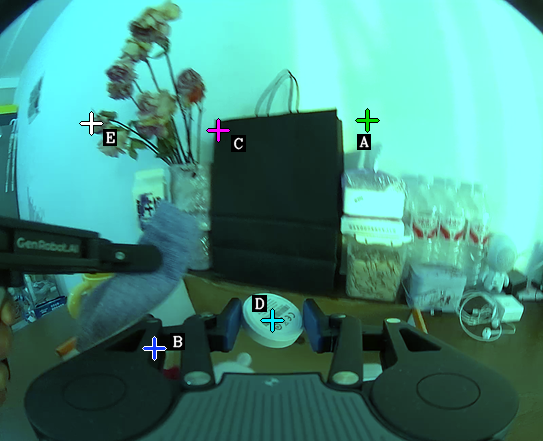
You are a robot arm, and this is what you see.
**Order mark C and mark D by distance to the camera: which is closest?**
mark D

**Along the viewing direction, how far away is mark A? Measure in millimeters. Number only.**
449

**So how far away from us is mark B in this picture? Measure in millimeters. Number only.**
69

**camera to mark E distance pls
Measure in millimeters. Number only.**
470

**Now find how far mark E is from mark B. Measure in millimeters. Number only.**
682

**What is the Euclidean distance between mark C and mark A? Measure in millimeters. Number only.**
305

